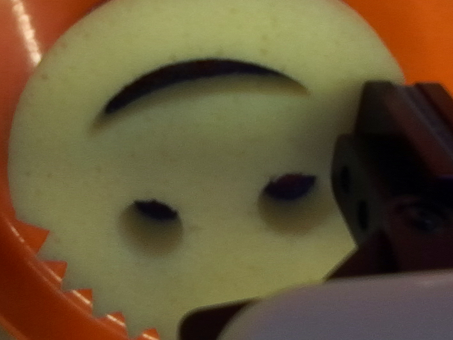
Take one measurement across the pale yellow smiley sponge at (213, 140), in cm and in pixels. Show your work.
True size: about 9.6 cm
Opposite edges: (29, 222), (395, 61)
Apparent size = sqrt((395 - 29)^2 + (222 - 61)^2) = 400 px
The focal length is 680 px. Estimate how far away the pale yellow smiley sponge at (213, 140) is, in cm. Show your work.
Distance from the camera = focal length * true size / apparent size = 680 * 9.6 / 400 = 16.3 cm
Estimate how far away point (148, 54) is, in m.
0.154
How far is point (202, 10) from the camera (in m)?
0.149
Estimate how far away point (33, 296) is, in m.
0.231
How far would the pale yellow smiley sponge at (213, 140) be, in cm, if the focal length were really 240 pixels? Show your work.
Distance from the camera = focal length * true size / apparent size = 240 * 9.6 / 400 = 5.8 cm
